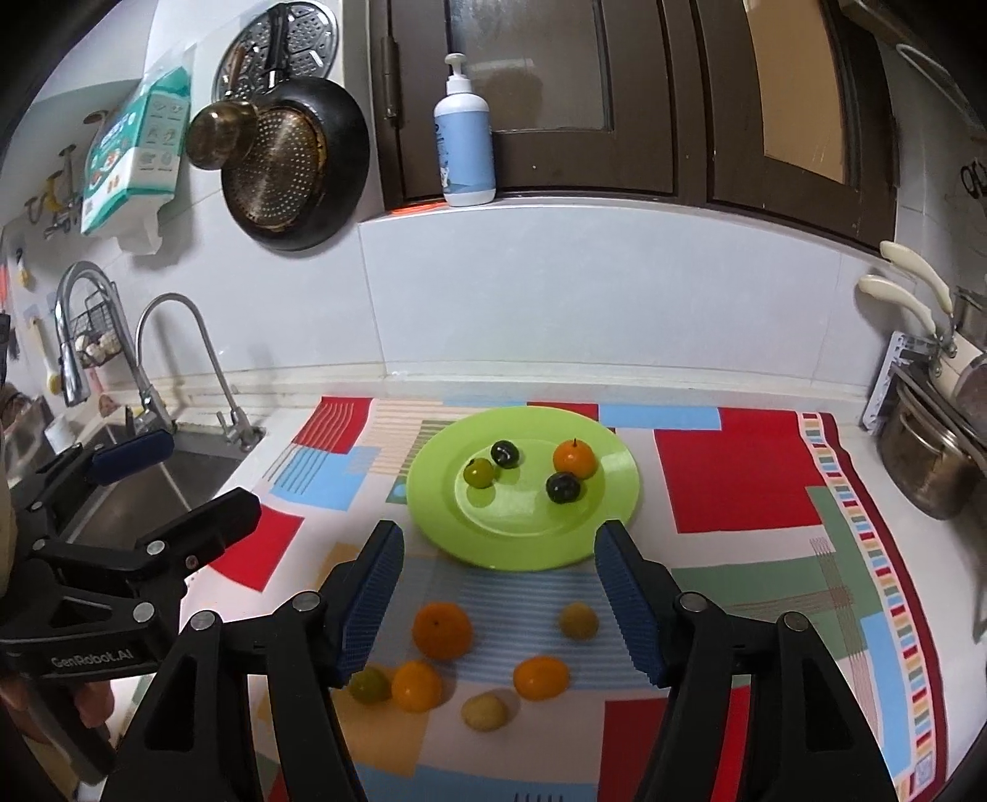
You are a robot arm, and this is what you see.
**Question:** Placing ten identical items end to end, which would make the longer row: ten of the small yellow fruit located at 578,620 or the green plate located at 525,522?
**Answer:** the green plate

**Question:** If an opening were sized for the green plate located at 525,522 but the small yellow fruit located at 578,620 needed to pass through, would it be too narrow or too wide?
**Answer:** too wide

